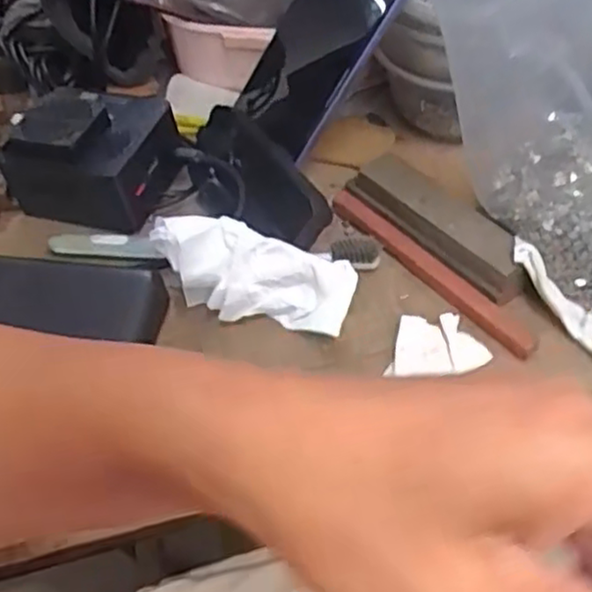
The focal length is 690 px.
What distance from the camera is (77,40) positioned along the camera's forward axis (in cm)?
48.2

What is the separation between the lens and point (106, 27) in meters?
0.472

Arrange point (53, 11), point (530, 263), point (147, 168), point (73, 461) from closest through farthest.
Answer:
1. point (73, 461)
2. point (530, 263)
3. point (147, 168)
4. point (53, 11)

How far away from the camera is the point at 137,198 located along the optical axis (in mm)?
414

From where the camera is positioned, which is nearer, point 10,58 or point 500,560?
point 500,560

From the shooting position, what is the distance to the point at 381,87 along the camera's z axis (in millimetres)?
492

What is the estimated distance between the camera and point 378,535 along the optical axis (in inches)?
5.65

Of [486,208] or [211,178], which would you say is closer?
[486,208]

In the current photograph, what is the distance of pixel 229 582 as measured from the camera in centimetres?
32.1

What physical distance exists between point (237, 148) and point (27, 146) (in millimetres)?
116

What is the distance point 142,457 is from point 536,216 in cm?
24.3

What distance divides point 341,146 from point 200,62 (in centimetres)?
11.2

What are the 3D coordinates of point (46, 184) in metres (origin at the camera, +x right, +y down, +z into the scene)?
(-0.140, -0.065, 0.415)

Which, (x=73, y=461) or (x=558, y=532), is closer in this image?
(x=558, y=532)

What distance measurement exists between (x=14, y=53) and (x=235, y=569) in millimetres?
366

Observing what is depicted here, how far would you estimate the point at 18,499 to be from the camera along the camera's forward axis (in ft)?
0.693

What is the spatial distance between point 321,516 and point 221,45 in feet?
1.225

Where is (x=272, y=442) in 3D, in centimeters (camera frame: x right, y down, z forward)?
(-0.4, 3.1, 15.5)

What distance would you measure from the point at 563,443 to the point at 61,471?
0.125 m

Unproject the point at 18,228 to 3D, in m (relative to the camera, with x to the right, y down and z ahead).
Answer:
(-0.161, -0.042, 0.433)

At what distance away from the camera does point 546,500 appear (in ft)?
0.447

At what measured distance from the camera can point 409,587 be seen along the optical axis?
0.143 m

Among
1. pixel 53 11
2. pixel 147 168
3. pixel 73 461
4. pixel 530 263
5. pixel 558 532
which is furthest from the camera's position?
pixel 53 11
